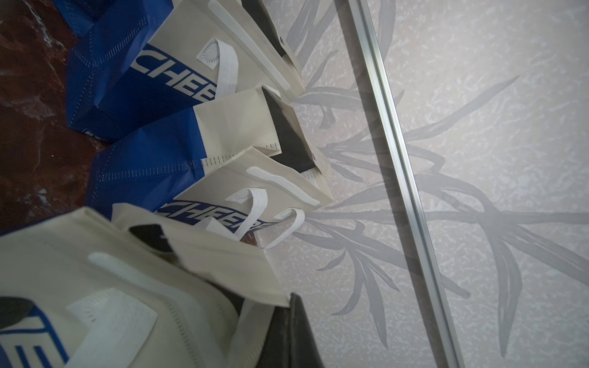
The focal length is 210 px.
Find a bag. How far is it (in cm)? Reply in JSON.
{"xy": [160, 56], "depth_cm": 20.9}
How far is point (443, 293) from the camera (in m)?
0.420
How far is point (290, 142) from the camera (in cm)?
20.5
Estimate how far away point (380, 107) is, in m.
0.403
